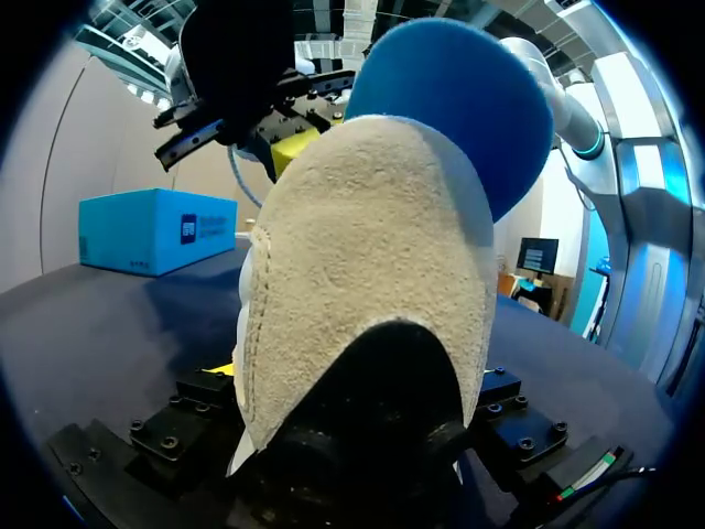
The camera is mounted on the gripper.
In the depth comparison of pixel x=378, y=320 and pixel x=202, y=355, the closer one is pixel x=378, y=320.
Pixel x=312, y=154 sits 6.2 centimetres from the camera.
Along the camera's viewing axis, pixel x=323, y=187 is 6.1 centimetres out.
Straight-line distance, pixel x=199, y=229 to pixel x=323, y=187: 46.7 centimetres.
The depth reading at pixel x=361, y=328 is 5.6 centimetres.
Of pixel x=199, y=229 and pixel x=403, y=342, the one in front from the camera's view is pixel x=403, y=342.
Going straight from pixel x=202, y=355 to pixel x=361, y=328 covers 14.8 centimetres.
